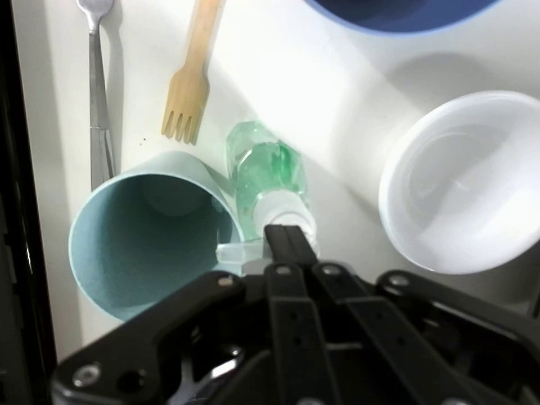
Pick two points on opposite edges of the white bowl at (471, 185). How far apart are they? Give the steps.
Actual span ≈ 13.6 cm
Edge pixels: (472, 93), (472, 273)
Apparent span = 273 - 93 = 180 px
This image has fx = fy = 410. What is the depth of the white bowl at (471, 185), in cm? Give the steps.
Depth = focal length × actual span / apparent span = 410 × 13.6 / 180 = 31.0 cm
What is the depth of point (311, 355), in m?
0.08
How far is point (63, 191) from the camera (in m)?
0.33
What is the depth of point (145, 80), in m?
0.31
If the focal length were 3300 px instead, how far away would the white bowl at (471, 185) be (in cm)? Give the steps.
Depth = focal length × actual span / apparent span = 3300 × 13.6 / 180 = 249.3 cm
